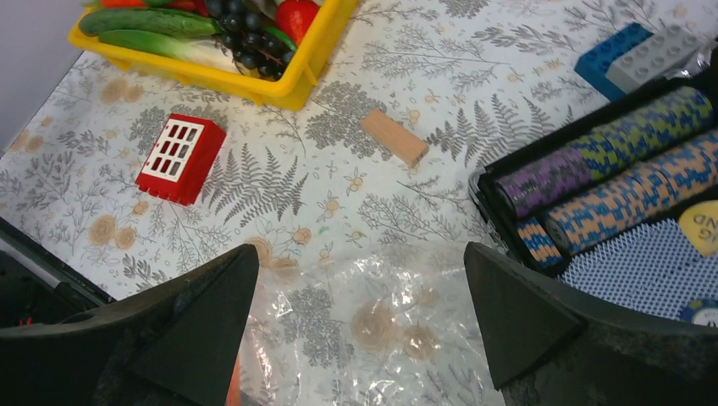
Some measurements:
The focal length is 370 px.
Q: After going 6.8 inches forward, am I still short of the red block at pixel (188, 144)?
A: Yes
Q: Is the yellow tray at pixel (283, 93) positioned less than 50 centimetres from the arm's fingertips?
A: Yes
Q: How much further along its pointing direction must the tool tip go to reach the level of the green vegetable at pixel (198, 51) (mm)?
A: About 337 millimetres.
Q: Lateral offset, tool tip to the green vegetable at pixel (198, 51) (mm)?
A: Something like 194 millimetres to the left.
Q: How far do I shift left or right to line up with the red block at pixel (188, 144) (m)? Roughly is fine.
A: For the red block at pixel (188, 144): 0.20 metres to the left.
